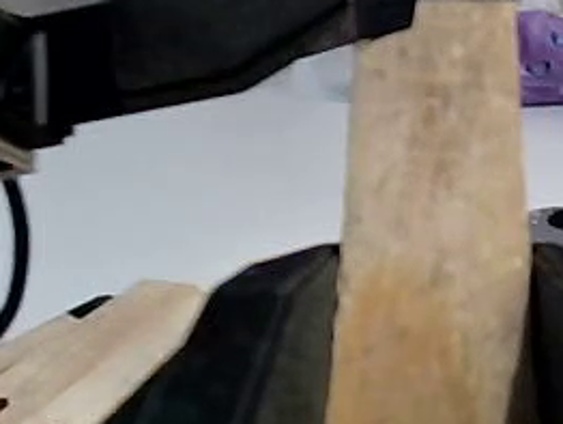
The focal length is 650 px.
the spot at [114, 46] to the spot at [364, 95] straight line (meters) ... 0.076
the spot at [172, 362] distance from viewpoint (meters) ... 0.069
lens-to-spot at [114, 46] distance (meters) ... 0.160
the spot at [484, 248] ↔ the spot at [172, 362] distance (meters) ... 0.044
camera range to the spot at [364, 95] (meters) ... 0.104
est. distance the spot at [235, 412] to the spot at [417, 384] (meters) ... 0.029
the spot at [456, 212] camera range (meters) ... 0.091
